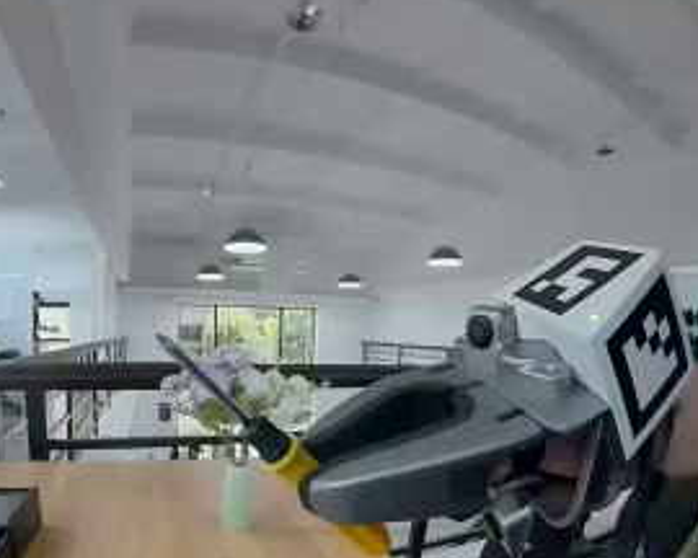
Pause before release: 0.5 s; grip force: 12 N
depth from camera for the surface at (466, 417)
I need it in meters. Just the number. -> 0.17
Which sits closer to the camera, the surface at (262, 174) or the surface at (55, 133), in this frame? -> surface at (55, 133)
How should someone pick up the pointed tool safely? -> By its handle, tip facing away.
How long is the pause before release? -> The pause before release is 0.5 s.
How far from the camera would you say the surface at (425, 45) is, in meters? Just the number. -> 3.73
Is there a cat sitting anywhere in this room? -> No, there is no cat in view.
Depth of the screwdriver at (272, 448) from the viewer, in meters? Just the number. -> 0.15
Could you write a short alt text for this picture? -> A grey gripper holds a screwdriver near a vase of flowers in a bright room with an arched white ceiling.
